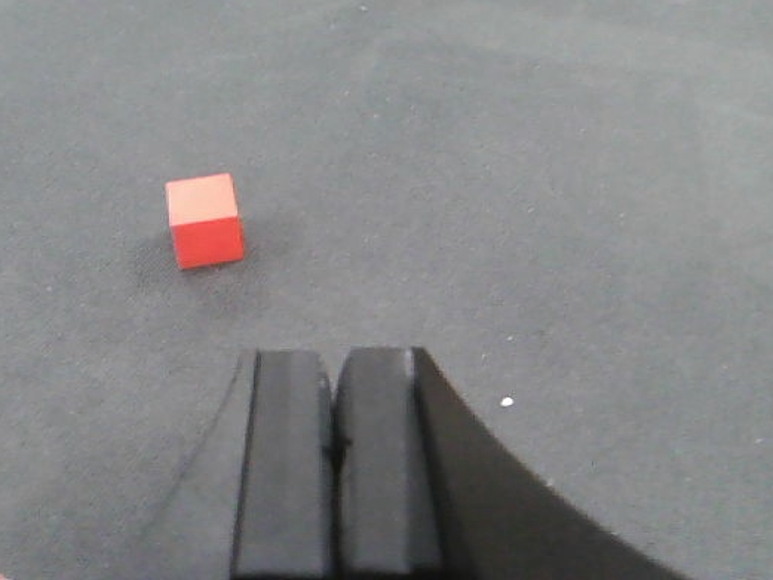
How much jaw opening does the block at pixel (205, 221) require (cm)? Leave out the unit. 3.6
